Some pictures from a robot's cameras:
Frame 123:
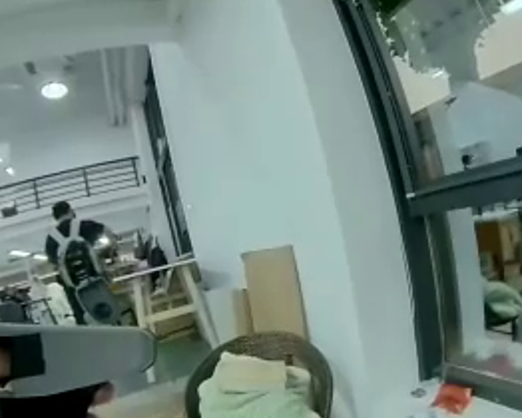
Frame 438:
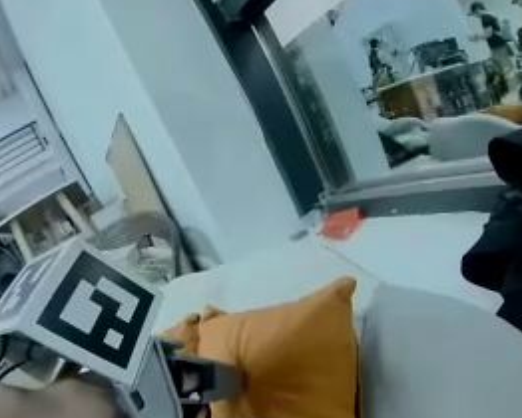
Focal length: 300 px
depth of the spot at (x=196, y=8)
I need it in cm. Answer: 78.0
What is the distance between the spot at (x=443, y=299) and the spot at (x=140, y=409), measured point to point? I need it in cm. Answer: 29.0
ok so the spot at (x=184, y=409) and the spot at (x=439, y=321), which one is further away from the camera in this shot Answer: spot at (x=439, y=321)
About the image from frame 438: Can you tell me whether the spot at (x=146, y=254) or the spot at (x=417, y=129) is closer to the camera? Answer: spot at (x=146, y=254)
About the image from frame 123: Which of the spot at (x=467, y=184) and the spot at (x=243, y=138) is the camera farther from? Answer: spot at (x=243, y=138)
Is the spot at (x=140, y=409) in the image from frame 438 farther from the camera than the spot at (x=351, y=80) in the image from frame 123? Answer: No.
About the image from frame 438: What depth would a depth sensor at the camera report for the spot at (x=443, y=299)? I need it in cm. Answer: 27.1
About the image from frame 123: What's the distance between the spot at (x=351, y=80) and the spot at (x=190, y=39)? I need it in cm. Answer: 135.7
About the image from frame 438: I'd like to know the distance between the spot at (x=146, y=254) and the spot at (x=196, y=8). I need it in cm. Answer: 72.6
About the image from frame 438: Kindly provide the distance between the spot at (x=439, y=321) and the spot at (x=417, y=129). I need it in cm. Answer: 125.0
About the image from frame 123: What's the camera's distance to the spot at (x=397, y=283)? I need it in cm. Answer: 93.5
